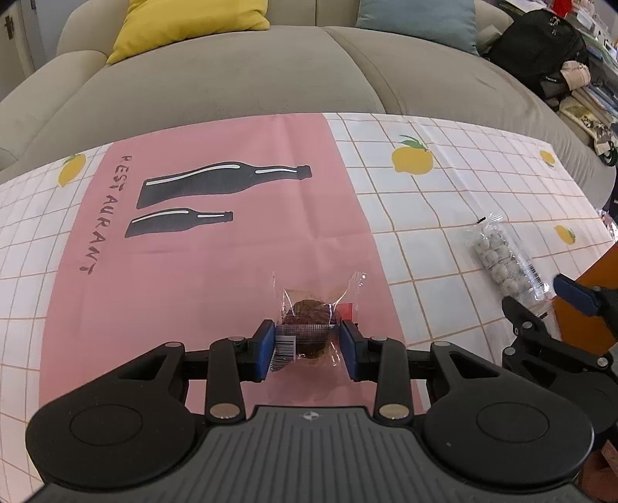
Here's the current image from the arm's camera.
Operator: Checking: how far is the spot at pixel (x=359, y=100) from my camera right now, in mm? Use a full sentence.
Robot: The spot at pixel (x=359, y=100) appears at a camera distance of 393 millimeters.
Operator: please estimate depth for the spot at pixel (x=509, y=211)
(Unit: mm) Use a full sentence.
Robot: The spot at pixel (x=509, y=211) sits 272 millimeters from the camera.
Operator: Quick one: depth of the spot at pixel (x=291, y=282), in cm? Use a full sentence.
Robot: Relative to the camera, the spot at pixel (x=291, y=282) sits at a depth of 20.8 centimeters.
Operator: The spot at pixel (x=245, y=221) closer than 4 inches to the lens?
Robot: no
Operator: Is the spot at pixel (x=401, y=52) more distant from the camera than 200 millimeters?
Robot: yes
